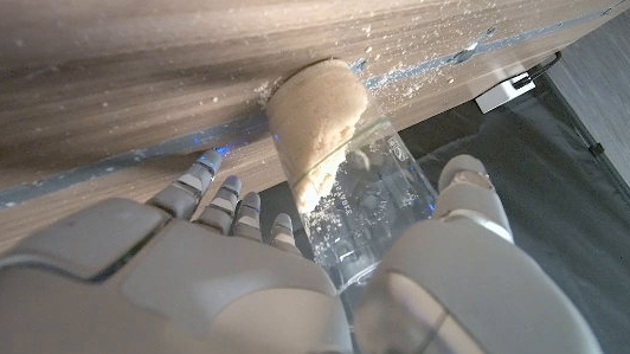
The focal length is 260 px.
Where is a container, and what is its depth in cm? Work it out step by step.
Pixel: (364, 192)
Edges: (295, 200), (398, 135)
Apparent size = sqrt((398 - 295)**2 + (200 - 135)**2) = 122 px
Physical size ~ 7.1 cm
Depth = focal length * physical size / apparent size = 260 * 7.1 / 122 = 15.1 cm
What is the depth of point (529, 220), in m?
0.627
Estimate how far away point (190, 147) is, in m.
0.171
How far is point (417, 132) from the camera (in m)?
0.618
